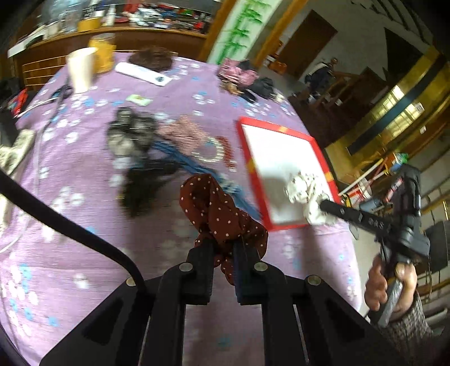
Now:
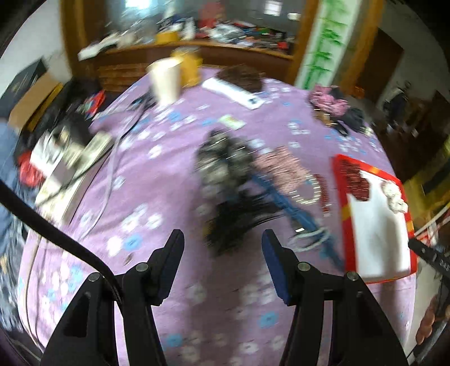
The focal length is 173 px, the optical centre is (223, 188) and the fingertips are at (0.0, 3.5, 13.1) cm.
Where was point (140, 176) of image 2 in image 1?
[61, 162]
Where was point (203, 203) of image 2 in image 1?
[116, 174]
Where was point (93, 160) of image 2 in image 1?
[21, 156]
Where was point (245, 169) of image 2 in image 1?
[148, 138]
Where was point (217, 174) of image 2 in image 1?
[124, 146]
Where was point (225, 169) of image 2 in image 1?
[130, 140]
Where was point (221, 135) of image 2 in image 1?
[127, 112]
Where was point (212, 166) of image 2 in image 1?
[120, 140]
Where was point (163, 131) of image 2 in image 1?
[79, 117]
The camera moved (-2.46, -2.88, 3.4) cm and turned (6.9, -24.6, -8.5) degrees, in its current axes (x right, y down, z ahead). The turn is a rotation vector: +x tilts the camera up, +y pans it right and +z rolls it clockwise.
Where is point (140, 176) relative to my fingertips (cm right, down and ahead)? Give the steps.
Match in image 1: (61, 162)
Lens distortion: too large to triangulate
Depth ≈ 26.2 cm
Right of the camera ≈ -13.8 cm
Down from the camera ≈ -2.0 cm
Offset = (right, down, depth) − fingertips = (-13.8, -2.0, 26.2) − (0.0, 3.5, 13.1) = (-13.8, -5.5, 13.1) cm
If I closed now, would that point be between the fingertips? no
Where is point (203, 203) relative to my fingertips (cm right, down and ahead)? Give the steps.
Match in image 1: (116, 174)
Lens distortion: too large to triangulate
Depth ≈ 25.0 cm
Right of the camera = (x − centre x) × depth / focal length = (203 − 223) × 25.0 / 173 = -2.9 cm
Down from the camera = (y − centre y) × depth / focal length = (203 − 188) × 25.0 / 173 = 2.2 cm
Offset = (right, down, depth) − fingertips = (-2.9, 2.2, 25.0) − (0.0, 3.5, 13.1) = (-2.9, -1.3, 11.9) cm
If I closed now, would that point be between the fingertips? no
